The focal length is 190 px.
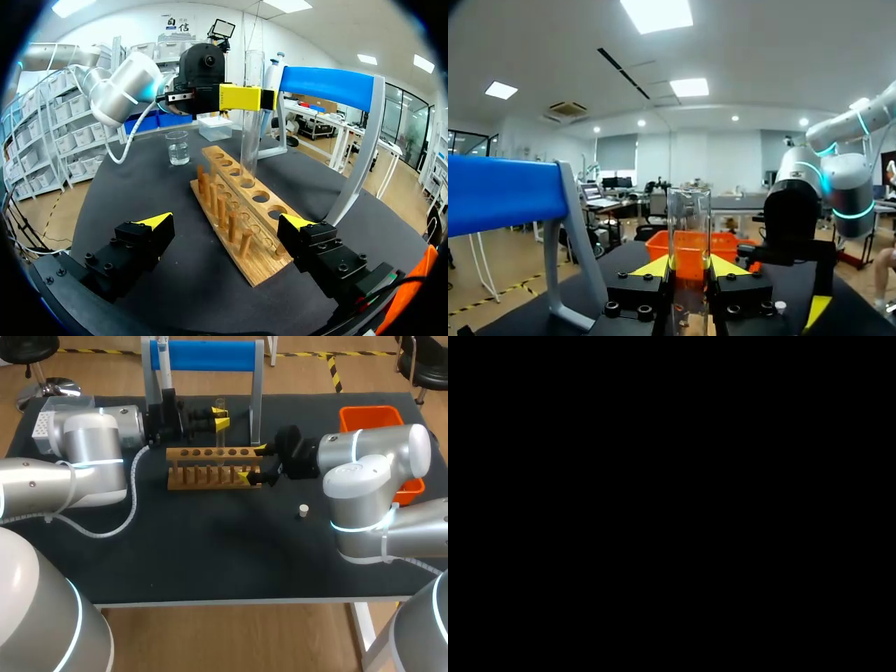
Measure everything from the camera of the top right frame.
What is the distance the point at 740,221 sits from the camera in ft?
10.442

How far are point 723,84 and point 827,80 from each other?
1.805m

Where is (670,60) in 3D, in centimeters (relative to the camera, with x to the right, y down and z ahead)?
(-5.3, -147.9, 233.0)

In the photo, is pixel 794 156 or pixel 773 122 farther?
pixel 773 122

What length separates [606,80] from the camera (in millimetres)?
2743

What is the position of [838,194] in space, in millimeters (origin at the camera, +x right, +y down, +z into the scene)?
(293, 40, 242)

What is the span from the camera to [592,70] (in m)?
2.397

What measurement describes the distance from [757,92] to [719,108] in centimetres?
93.9

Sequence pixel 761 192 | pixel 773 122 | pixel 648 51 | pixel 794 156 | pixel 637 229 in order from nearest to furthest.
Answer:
pixel 794 156, pixel 637 229, pixel 648 51, pixel 773 122, pixel 761 192

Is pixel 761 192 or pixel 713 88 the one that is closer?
pixel 713 88

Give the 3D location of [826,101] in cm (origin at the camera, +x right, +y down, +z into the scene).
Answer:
(300.2, -144.2, 270.5)

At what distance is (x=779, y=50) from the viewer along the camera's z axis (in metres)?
1.793

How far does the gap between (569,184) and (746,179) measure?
5.185 meters

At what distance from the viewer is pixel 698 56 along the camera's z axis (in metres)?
2.201

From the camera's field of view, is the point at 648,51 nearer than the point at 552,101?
Yes

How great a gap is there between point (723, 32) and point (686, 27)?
407 mm

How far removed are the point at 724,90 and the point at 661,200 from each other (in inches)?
96.23

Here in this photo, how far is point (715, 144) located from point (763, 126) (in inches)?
56.68

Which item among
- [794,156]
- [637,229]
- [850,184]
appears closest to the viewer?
[850,184]

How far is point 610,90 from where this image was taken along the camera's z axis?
3.089m

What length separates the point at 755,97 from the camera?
128.26 inches

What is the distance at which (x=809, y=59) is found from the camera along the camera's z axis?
1760 millimetres

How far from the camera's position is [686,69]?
255.2 centimetres
